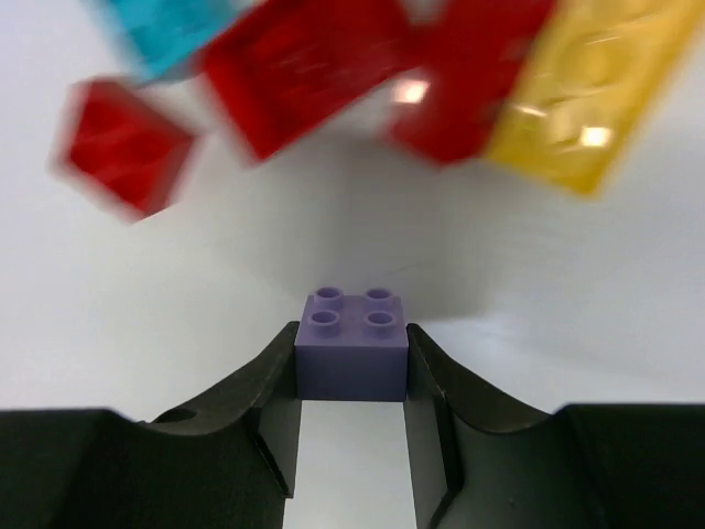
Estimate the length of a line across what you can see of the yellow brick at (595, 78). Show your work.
Actual size ≈ 3.2 cm
Opposite edges: (535, 46), (646, 106)
Apparent size = √((646 − 535)² + (106 − 46)²) = 126 px
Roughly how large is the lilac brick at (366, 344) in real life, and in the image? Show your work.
Actual size ≈ 3.0 cm
Opposite edges: (295, 344), (408, 344)
Apparent size = 408 − 295 = 113 px
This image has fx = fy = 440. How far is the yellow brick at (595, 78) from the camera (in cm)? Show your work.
Distance from the camera = focal length × actual size / apparent size = 440 × 3.2 / 126 = 11.2 cm
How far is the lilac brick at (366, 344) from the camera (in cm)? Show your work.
Distance from the camera = focal length × actual size / apparent size = 440 × 3.0 / 113 = 11.7 cm
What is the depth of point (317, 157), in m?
0.141
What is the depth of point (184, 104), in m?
0.143
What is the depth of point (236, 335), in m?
0.178
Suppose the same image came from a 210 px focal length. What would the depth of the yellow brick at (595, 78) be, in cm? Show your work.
Distance from the camera = focal length × actual size / apparent size = 210 × 3.2 / 126 = 5.3 cm
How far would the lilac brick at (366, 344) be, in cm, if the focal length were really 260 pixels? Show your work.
Distance from the camera = focal length × actual size / apparent size = 260 × 3.0 / 113 = 6.9 cm
